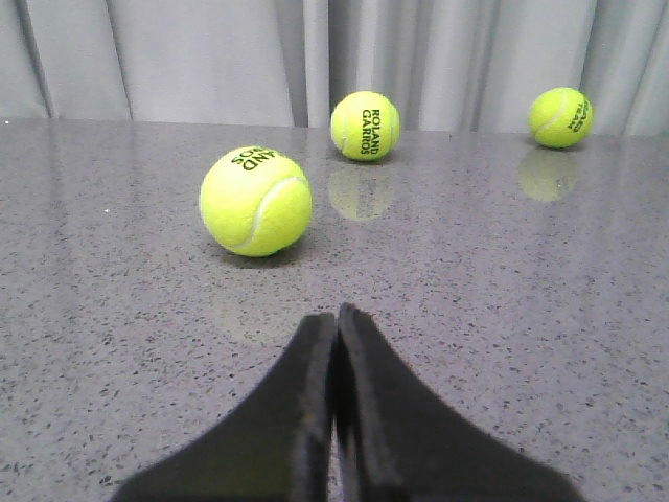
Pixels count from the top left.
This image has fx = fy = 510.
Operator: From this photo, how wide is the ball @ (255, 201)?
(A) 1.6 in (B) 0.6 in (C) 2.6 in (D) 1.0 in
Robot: C
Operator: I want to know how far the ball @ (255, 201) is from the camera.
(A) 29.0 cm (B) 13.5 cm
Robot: A
